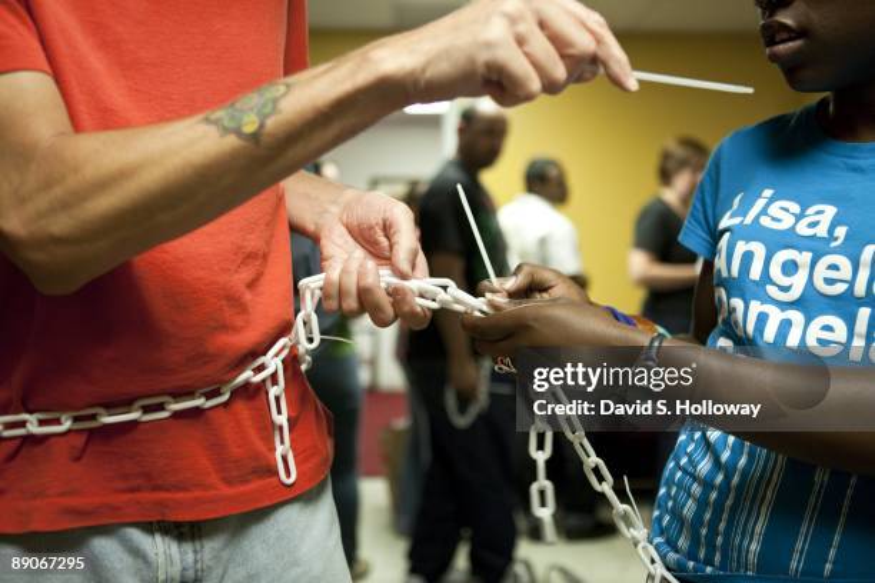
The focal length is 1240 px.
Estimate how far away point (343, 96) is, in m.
2.33
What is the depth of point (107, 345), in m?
2.45
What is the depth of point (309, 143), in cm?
235.0
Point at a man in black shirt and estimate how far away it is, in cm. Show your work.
Position in the image: (664, 235)
Edge pixels: (659, 325), (679, 137)
Span in the image = √((679 - 659)² + (325 - 137)²) = 189 px
True span ≈ 73.8 cm
Depth = focal length · true span / span in the image = 1240 · 73.8 / 189 = 484.2 cm
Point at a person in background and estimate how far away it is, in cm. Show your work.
Position in the image: (564, 257)
Edge pixels: (538, 157), (566, 537)
Span in the image = √((566 - 538)² + (537 - 157)²) = 381 px
True span ≈ 151.2 cm
Depth = focal length · true span / span in the image = 1240 · 151.2 / 381 = 492.1 cm
